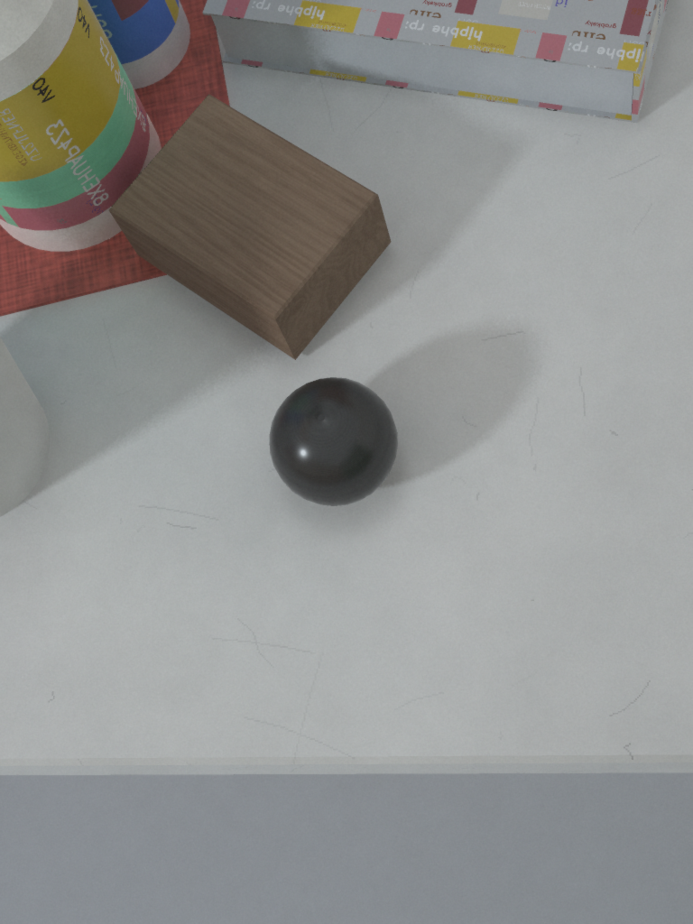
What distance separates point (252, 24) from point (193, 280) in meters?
0.10

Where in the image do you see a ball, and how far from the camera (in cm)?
[333,441], 38.8 cm

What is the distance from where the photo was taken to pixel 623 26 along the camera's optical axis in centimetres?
43.2

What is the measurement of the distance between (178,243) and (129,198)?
0.03m

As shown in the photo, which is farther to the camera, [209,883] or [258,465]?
[209,883]

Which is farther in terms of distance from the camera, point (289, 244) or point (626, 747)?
point (289, 244)

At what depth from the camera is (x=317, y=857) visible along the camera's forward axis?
105.8cm

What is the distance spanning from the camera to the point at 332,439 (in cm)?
38.8

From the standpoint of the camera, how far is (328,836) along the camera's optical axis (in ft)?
3.48

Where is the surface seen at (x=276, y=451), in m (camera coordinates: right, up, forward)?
(-0.021, 0.003, 0.398)

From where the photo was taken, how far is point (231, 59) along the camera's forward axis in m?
0.49

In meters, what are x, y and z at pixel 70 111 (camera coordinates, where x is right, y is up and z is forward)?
(-0.086, 0.109, 0.410)

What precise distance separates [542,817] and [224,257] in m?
0.73

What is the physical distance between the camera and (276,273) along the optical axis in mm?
415

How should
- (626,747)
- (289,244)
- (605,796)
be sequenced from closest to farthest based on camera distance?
(626,747), (289,244), (605,796)

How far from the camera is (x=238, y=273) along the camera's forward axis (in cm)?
41.8

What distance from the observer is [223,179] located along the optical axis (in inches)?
16.96

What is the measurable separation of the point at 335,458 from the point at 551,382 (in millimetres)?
82
